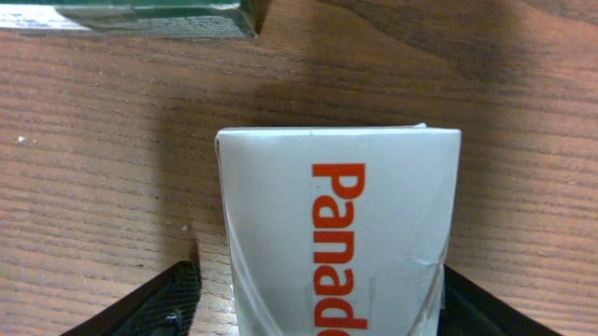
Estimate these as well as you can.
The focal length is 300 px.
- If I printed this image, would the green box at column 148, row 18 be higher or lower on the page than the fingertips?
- Higher.
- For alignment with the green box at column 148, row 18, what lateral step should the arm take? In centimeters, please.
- Left: 3.1cm.
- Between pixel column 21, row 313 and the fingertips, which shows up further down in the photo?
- Pixel column 21, row 313.
